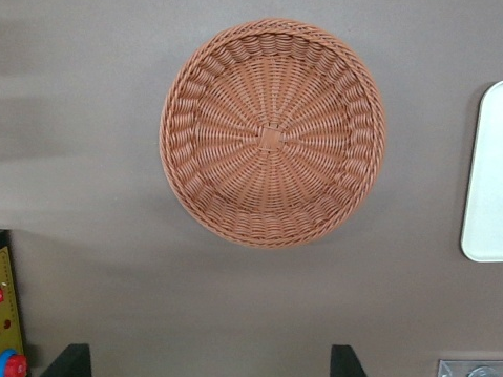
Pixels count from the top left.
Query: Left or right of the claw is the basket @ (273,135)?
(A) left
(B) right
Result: B
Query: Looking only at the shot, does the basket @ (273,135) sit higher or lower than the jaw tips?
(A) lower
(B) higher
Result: B
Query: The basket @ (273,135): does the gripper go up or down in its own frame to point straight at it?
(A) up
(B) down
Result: A
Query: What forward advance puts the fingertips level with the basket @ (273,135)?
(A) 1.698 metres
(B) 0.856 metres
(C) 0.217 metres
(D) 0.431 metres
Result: D
